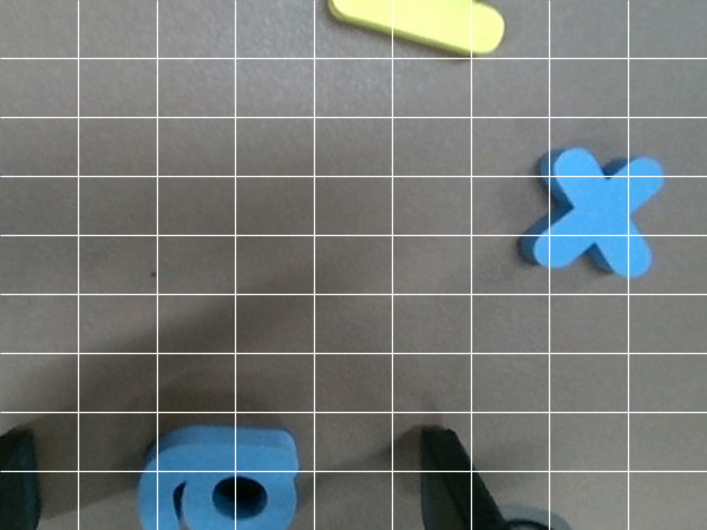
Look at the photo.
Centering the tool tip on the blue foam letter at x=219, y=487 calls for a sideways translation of 1 mm left.
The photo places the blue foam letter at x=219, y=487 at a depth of 144 mm.
